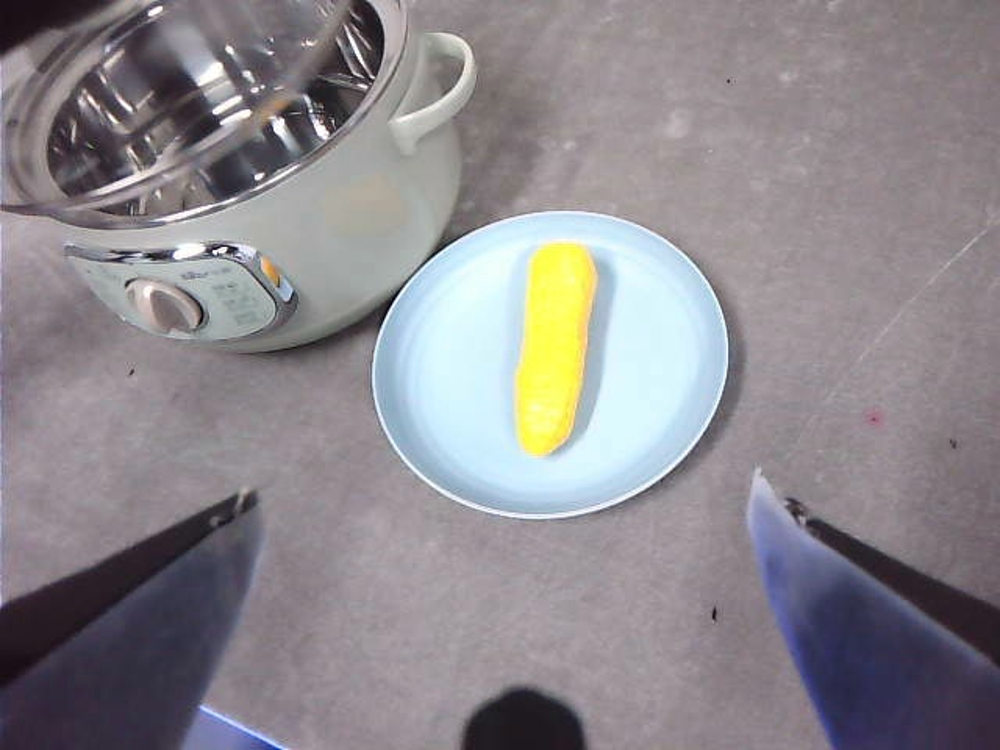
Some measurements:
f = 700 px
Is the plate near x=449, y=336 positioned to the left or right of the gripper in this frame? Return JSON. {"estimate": "left"}
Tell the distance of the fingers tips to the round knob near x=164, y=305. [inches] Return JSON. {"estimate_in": 11.9}
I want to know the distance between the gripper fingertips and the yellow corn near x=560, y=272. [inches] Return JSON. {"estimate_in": 10.8}
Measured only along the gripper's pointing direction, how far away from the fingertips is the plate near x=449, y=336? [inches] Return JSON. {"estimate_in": 11.5}
